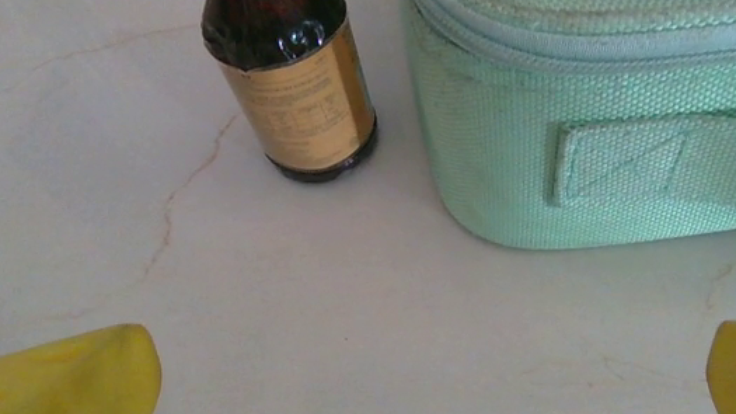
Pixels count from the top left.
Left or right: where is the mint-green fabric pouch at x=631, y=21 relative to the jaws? Right.
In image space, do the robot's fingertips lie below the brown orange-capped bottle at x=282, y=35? Yes.
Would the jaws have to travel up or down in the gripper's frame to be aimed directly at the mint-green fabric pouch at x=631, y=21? Shift up.
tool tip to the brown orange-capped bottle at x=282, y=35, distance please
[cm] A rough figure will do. 10 centimetres.
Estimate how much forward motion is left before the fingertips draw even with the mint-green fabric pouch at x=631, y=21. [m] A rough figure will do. Around 0.04 metres to go.
